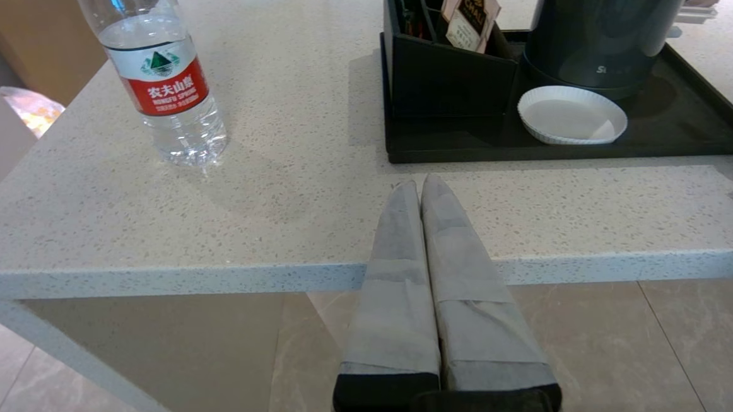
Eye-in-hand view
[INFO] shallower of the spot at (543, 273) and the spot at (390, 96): spot at (543, 273)
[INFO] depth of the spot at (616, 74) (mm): 415
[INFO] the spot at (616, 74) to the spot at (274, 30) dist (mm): 436
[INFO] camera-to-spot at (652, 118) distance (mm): 409
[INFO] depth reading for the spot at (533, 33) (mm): 456
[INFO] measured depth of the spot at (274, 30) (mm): 579
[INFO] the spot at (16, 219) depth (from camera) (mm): 356
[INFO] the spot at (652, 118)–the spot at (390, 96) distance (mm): 274
